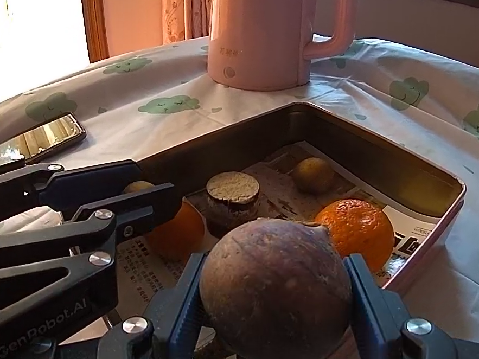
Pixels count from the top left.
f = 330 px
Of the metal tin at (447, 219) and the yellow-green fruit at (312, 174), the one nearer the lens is the metal tin.
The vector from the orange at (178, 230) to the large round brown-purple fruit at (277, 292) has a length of 10.5 centimeters.
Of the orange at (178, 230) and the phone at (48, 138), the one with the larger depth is the phone.
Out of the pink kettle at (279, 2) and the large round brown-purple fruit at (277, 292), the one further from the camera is the pink kettle.
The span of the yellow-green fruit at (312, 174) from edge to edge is 2.7 centimeters.
